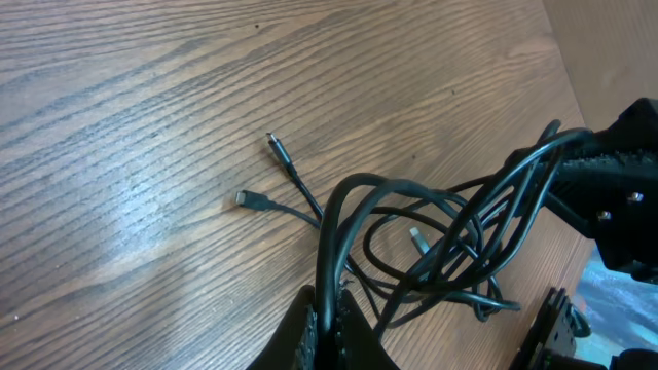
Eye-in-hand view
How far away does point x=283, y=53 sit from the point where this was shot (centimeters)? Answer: Roughly 30.1 cm
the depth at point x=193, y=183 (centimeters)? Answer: Roughly 24.0 cm
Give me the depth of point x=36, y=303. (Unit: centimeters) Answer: Roughly 18.2 cm
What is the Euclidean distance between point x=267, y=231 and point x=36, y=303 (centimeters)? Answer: Roughly 14.3 cm
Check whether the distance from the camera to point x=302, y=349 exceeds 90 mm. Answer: Nope
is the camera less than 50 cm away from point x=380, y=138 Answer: Yep
